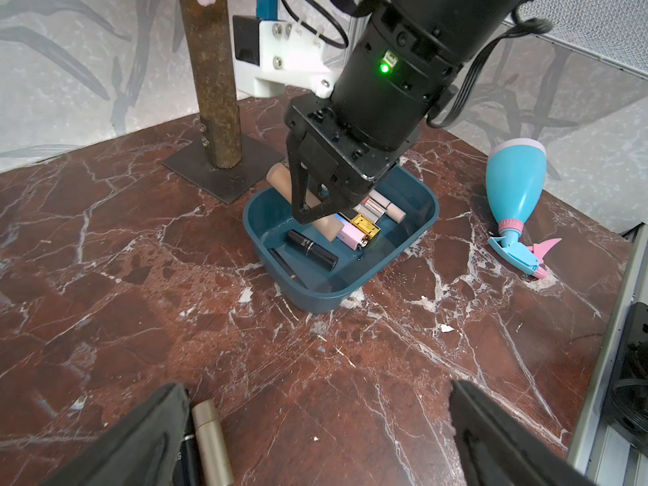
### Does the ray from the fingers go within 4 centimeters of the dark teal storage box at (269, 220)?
Nope

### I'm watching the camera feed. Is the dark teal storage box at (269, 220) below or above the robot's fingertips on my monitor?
Above

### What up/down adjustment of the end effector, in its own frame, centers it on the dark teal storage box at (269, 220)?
57 millimeters down

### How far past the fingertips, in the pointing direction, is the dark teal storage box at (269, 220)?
284 millimeters

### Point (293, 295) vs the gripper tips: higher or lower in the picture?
Higher

